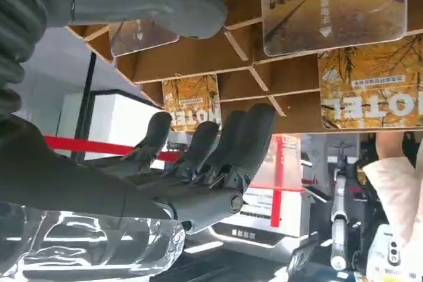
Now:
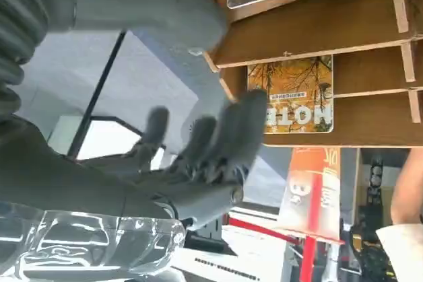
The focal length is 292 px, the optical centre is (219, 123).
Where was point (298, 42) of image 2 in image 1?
[185, 65]
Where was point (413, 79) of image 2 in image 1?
[267, 89]
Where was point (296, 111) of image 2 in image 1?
[197, 113]
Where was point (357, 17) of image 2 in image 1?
[220, 43]
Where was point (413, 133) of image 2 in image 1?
[284, 124]
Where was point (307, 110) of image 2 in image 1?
[204, 112]
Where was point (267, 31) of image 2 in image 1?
[166, 54]
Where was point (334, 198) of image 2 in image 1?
[296, 153]
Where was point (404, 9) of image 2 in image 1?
[236, 46]
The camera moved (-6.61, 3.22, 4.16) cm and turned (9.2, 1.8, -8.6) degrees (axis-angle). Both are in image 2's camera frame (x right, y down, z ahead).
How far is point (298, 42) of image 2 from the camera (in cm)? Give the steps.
Same point in image 1: (185, 65)
Lens distortion: small
Corrected for the turn = (185, 65) rotated by (-9.2, -1.8, 8.6) degrees = (182, 107)
Shift in x = 182 - 298 = -116 px
Pixels from centre = 182 - 219 = -37 px
Depth = (focal length * move right - pixels from centre * move ahead) / shift = (292 * (-6.61) - (-37) * 4.16) / (-116) = (-1930.12 - (-153.92)) / (-116) = -1776.2 / (-116) = 15.3 cm
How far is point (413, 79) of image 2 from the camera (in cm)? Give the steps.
Same point in image 1: (267, 89)
Lens distortion: small
Corrected for the turn = (267, 89) rotated by (-9.2, -1.8, 8.6) degrees = (258, 143)
Shift in x = 258 - 413 = -155 px
Pixels from centre = 258 - 219 = 39 px
Depth = (focal length * move right - pixels from centre * move ahead) / shift = (292 * (-6.61) - 39 * 4.16) / (-155) = (-1930.12 - 162.24) / (-155) = -2092.36 / (-155) = 13.5 cm
